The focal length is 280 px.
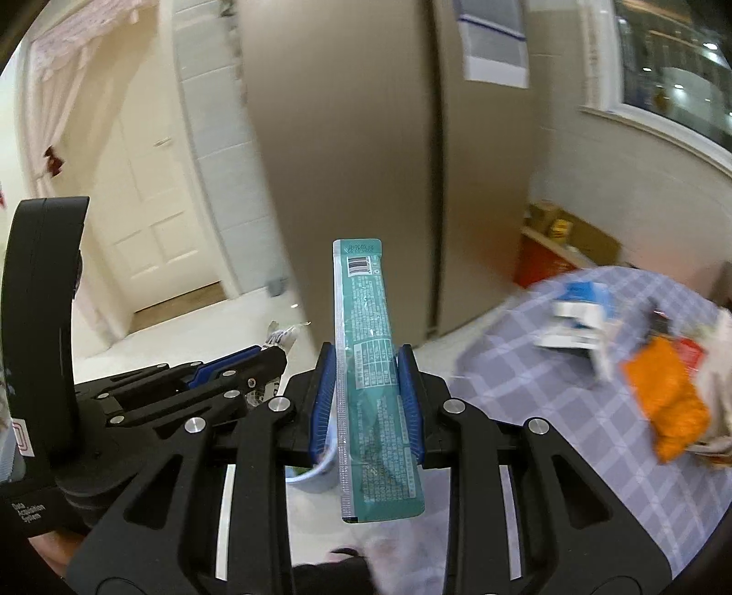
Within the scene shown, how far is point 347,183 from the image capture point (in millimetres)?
631

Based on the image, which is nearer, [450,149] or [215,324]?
[450,149]

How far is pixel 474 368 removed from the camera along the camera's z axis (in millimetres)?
203

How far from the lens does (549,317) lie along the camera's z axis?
230 mm

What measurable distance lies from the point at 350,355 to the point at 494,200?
0.897 m

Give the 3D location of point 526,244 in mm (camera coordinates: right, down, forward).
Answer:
(731, -172, 1142)

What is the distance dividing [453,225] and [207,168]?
3.595 ft

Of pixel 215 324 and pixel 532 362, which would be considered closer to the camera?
pixel 532 362

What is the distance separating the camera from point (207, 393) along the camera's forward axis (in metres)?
0.094

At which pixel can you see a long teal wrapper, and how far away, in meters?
(373, 366), 0.121 meters

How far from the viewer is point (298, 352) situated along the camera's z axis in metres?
1.132

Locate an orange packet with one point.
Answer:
(670, 403)

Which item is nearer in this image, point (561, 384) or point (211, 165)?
point (561, 384)

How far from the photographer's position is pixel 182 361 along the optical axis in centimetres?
111.1

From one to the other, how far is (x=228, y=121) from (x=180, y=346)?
1.118 m

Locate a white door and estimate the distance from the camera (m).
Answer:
(156, 215), 1.257 m

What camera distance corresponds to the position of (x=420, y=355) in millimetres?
1065

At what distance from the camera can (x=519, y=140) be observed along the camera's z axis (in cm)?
75.9

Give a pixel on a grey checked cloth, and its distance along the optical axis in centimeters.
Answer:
[572,389], 16.6 centimeters

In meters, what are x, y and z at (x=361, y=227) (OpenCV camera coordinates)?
(-0.014, -0.139, 0.711)

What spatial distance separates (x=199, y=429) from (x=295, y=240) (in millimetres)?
627
